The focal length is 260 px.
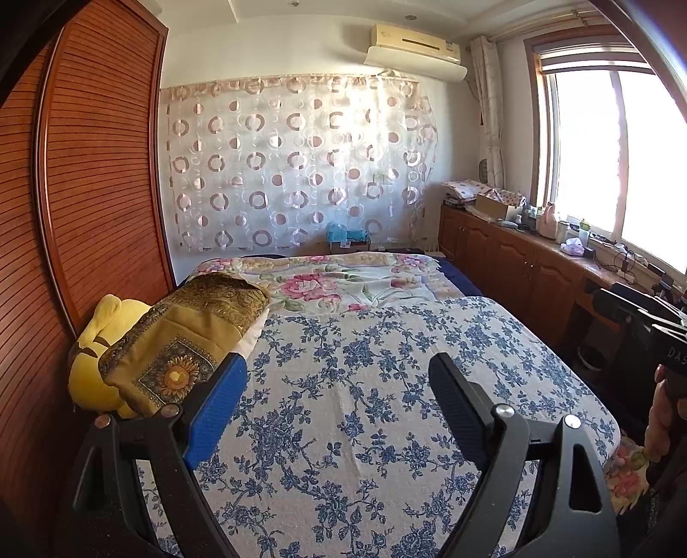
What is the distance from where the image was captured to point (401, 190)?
197.1 centimetres

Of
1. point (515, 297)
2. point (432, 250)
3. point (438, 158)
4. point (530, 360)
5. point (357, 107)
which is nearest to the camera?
point (530, 360)

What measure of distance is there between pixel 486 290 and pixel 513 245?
405 millimetres

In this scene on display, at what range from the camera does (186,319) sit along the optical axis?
0.318m

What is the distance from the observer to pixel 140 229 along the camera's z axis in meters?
0.837

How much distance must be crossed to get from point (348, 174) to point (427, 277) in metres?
1.081

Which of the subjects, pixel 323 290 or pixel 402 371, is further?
pixel 323 290

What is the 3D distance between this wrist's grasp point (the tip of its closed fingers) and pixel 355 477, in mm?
167

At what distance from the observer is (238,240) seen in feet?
6.434

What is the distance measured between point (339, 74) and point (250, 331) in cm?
201.6

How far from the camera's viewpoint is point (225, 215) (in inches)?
73.08

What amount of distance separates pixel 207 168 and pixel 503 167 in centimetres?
229.1

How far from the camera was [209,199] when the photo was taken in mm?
1777

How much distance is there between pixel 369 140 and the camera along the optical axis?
1.779m

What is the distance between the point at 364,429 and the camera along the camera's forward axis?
0.262m

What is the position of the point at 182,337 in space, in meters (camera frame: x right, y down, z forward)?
(-0.196, 0.063, 0.291)

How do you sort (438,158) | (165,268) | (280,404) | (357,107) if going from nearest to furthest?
(280,404) → (165,268) → (357,107) → (438,158)

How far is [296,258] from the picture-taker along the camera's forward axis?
1.459 metres

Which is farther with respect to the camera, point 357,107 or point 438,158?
point 438,158

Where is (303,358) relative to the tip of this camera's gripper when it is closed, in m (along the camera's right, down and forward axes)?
(-0.048, 0.067, 0.240)

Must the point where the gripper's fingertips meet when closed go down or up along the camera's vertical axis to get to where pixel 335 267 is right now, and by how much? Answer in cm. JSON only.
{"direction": "up", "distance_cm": 13.8}

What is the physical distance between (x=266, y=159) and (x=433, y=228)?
1483 mm

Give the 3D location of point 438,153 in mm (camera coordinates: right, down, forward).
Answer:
(844, -1113, 1881)

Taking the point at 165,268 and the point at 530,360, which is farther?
the point at 165,268

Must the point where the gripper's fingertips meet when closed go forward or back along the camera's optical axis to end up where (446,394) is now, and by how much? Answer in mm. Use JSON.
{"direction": "back", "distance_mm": 43}

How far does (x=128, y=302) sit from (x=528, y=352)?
94.0 centimetres

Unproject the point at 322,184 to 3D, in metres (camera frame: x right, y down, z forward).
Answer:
(-0.112, -0.782, 1.903)
